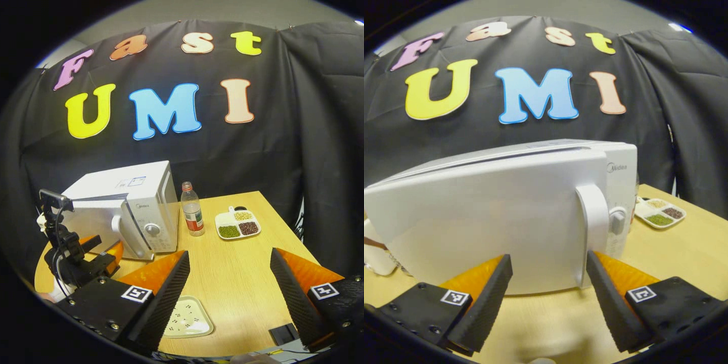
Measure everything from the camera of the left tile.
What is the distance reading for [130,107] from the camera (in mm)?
714

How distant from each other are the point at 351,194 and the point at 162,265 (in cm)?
77.7

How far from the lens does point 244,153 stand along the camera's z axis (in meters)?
0.781

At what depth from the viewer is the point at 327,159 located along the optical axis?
0.509m

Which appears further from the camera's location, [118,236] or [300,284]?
[118,236]

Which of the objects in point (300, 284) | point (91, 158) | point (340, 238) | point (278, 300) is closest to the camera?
point (300, 284)

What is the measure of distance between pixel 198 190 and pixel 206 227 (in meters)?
0.301

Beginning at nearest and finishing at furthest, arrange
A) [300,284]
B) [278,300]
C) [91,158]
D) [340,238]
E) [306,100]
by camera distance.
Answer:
[300,284] → [278,300] → [340,238] → [306,100] → [91,158]

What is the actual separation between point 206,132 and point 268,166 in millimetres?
408

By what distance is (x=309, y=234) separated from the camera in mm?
649

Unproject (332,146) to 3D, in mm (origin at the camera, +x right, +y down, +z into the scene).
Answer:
(649, -198, 470)

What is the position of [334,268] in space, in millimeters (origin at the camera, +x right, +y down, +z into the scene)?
(768, 555, 449)

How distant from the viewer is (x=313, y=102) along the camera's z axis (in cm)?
51.1

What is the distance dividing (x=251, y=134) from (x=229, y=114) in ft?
0.542

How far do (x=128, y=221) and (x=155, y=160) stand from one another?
18.44 inches

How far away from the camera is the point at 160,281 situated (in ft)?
0.303

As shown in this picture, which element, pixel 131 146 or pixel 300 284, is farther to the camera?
pixel 131 146

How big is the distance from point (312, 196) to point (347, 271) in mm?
549

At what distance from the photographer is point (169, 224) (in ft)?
1.575

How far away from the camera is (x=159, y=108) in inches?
28.45

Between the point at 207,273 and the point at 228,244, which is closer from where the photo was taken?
the point at 207,273

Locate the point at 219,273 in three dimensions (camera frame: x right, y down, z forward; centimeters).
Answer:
(8.3, 28.3, 37.0)

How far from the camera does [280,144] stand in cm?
74.8
